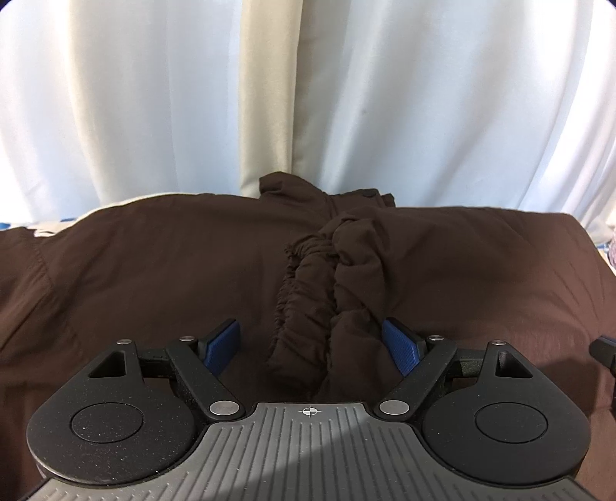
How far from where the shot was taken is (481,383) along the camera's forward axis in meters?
0.062

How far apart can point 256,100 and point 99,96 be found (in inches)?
8.63

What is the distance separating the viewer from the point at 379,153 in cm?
35.5

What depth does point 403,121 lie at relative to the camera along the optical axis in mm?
325

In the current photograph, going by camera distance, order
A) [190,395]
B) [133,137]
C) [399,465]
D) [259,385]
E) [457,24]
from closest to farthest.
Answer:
[399,465] < [190,395] < [259,385] < [457,24] < [133,137]

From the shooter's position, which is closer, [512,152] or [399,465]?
[399,465]

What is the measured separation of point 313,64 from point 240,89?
0.274 ft

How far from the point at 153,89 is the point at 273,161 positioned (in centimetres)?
18.2

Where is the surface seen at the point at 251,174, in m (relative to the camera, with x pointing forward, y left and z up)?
(0.342, 0.068, 0.092)

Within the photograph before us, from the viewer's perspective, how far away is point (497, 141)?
0.328 meters

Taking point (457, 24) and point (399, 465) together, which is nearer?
point (399, 465)

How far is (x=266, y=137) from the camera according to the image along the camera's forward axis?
12.65 inches

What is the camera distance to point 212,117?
312mm

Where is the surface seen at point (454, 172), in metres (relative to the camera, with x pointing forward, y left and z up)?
(0.369, -0.213, 0.112)

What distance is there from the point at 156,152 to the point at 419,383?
38.2 cm

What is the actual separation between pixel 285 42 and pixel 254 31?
1.39 inches

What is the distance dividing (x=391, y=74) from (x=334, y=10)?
0.102 m

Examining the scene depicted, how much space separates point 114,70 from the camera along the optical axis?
0.246 meters

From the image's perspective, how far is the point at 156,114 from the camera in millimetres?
296

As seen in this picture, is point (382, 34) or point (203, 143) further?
point (203, 143)

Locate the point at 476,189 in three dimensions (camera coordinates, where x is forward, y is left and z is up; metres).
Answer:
(0.383, -0.260, 0.093)

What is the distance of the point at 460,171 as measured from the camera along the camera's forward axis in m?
0.367

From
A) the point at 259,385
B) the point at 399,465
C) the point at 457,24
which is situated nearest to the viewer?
the point at 399,465
